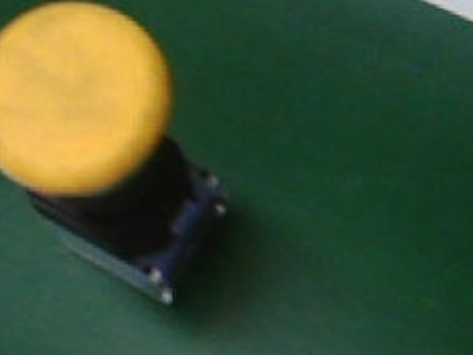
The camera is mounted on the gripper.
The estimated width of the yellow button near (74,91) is 0.035 m.
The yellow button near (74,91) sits 0.179 m from the camera.
